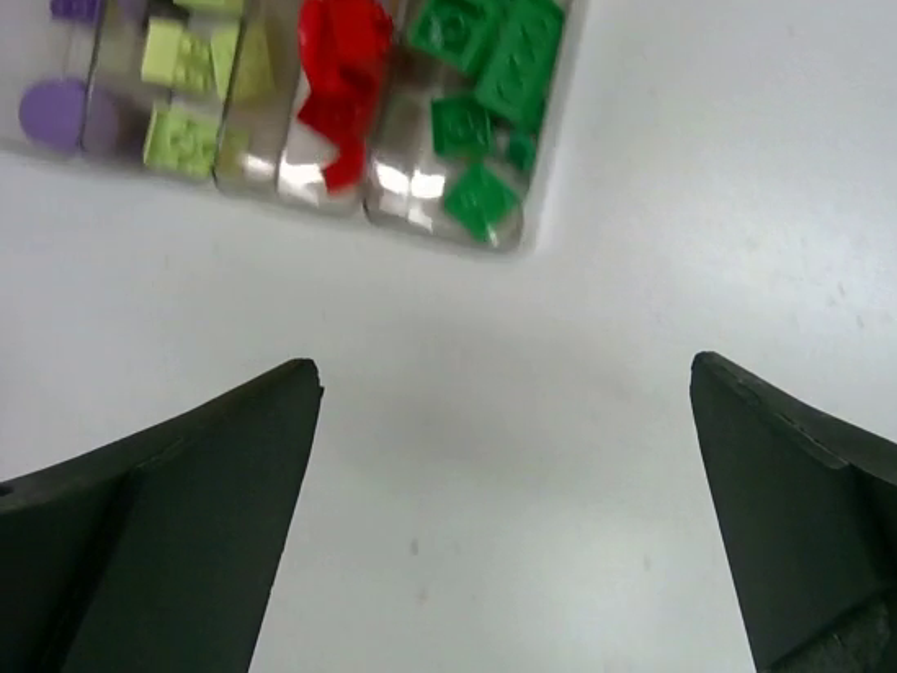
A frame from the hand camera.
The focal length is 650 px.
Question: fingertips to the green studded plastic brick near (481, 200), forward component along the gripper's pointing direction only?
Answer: 17.0 centimetres.

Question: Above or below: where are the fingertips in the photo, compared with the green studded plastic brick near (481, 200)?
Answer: Below.

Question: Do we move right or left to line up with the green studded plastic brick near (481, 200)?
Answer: Left.

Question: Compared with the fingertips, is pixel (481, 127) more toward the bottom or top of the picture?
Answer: Top.

